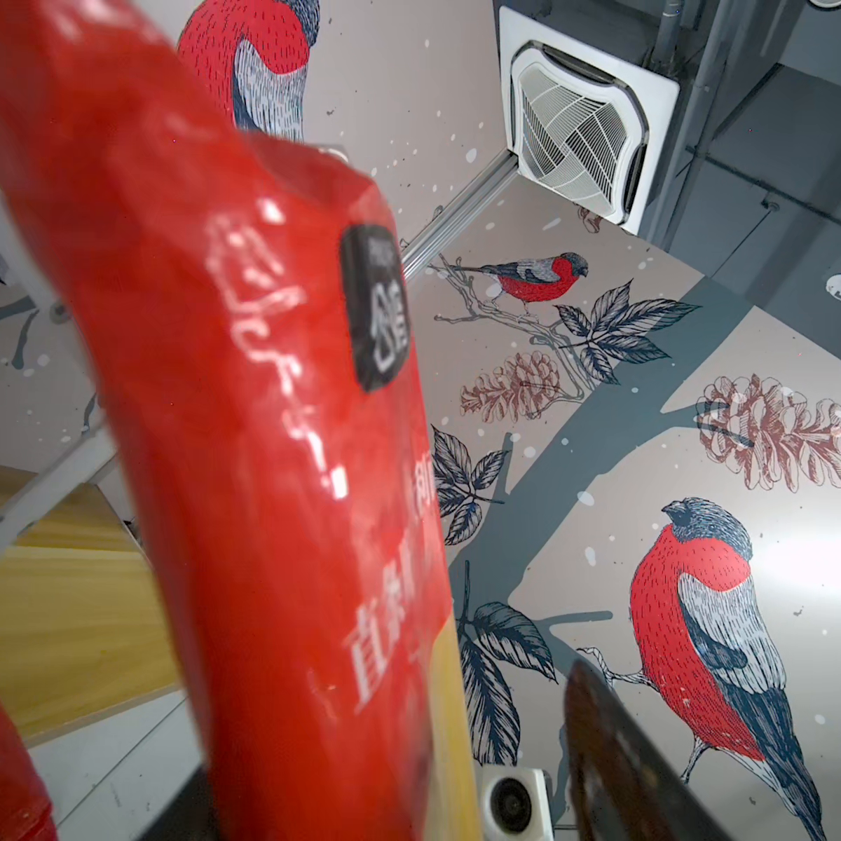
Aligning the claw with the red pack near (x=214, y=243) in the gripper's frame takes 0.021 m to the left and 0.080 m up.
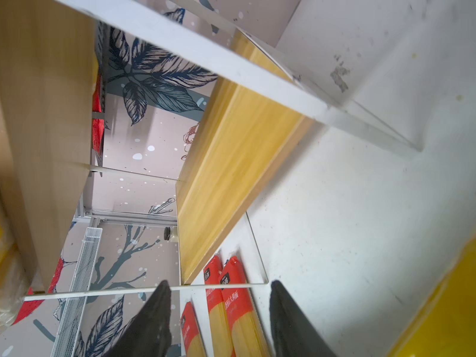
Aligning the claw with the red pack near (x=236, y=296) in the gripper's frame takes 0.034 m to the right and 0.294 m down.
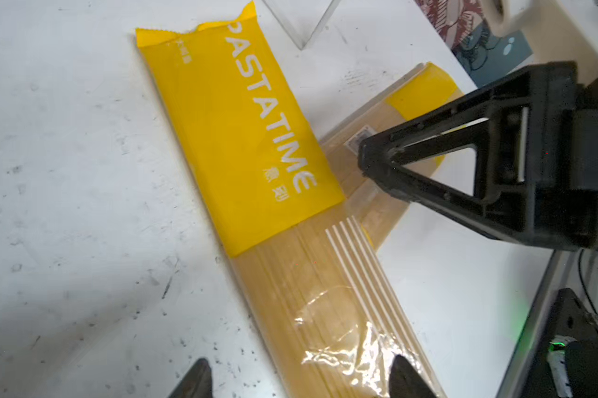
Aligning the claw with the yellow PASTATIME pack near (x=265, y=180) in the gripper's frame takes 0.019 m to the left and 0.005 m up.
